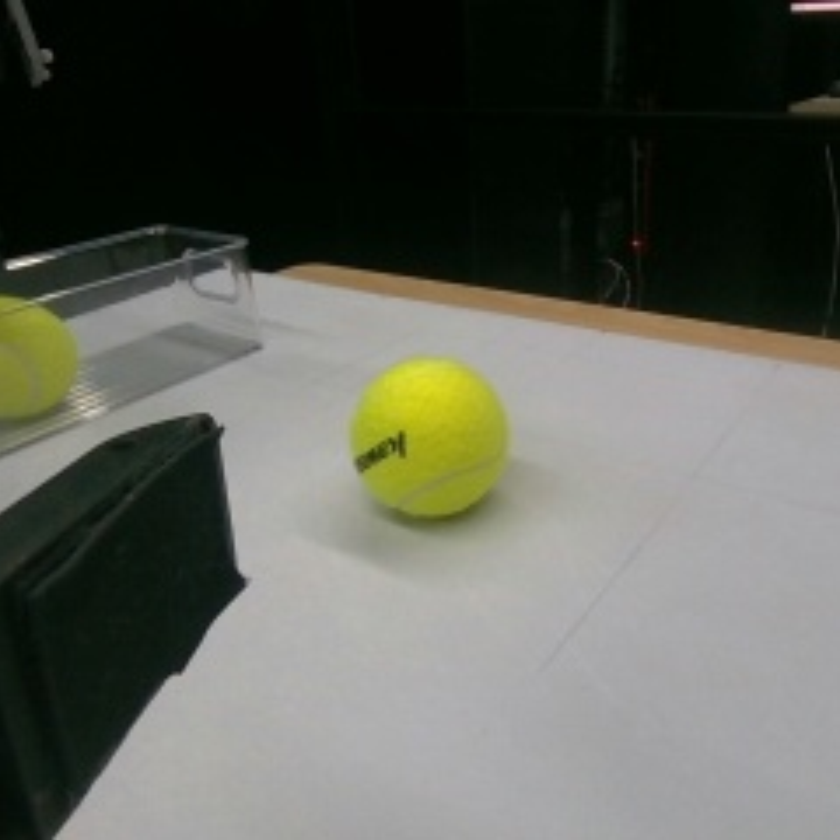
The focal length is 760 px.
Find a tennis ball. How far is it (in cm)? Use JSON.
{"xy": [428, 428], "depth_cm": 29.0}
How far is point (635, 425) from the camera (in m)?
0.39
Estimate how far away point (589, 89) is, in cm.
156.6
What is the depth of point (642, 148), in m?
1.89
